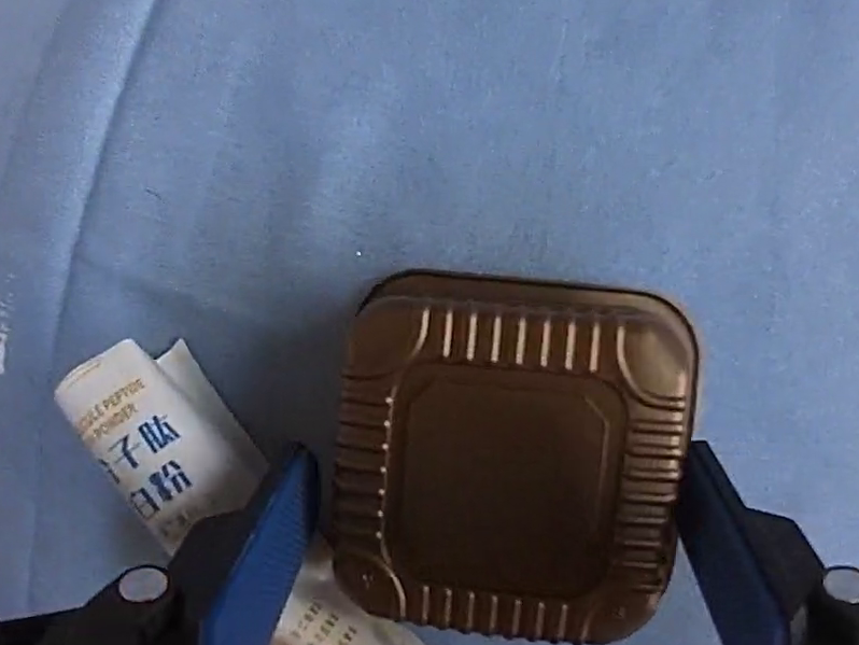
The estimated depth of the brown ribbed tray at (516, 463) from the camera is 0.100 metres.
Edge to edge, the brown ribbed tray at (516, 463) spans 0.055 metres.
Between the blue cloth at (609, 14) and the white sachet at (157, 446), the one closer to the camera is the white sachet.
